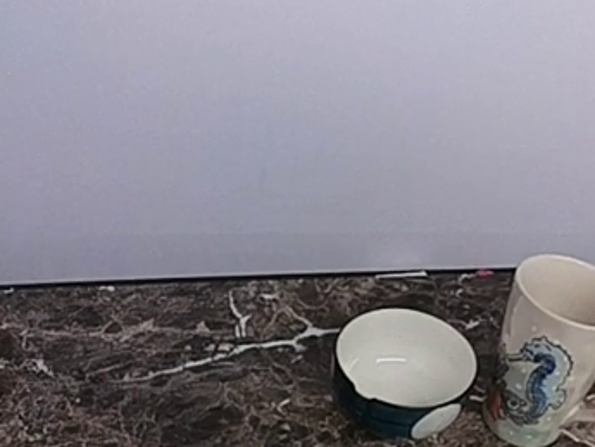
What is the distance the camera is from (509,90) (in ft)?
1.884

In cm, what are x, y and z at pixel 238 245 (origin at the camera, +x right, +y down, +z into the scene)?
(-6.2, 2.3, 62.5)

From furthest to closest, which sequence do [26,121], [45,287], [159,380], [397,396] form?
[45,287], [26,121], [159,380], [397,396]

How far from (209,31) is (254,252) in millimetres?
238

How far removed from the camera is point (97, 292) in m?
0.588

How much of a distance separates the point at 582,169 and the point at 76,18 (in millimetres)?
559

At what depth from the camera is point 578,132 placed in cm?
60.9

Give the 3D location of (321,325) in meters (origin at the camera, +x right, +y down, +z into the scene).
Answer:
(0.023, 0.097, 0.562)

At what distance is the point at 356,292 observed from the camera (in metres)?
0.612

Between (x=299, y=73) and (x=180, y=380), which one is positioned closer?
(x=180, y=380)

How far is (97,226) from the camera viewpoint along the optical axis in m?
0.593

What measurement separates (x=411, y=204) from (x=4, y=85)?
0.432 meters

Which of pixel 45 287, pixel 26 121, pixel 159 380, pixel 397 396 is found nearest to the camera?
pixel 397 396

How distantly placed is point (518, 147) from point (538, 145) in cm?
2.6

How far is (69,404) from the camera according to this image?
1.493ft

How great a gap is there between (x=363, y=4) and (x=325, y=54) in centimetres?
5.8

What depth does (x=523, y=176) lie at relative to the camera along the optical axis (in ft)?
2.060

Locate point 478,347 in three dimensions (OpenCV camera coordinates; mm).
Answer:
(174, 119, 544)

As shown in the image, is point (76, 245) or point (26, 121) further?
point (76, 245)

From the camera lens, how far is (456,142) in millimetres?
598

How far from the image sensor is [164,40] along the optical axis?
0.510 m

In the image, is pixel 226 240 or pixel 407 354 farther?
pixel 226 240

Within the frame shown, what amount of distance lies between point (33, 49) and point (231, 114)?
0.198 m
